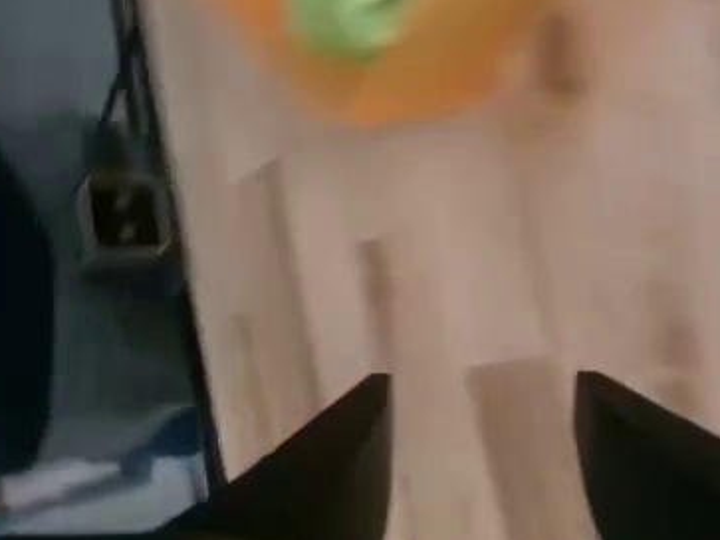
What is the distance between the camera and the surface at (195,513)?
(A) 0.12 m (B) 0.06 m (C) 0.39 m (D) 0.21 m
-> (B)
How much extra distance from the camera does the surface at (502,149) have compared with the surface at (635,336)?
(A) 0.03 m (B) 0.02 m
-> (A)
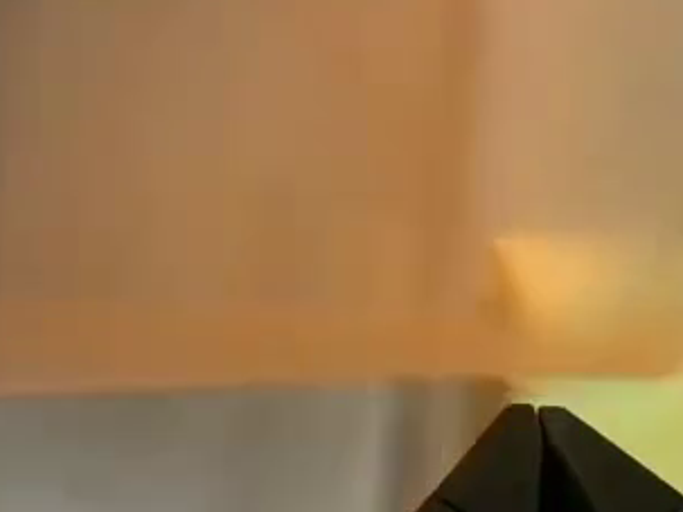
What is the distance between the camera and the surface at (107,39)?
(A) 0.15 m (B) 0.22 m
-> (A)
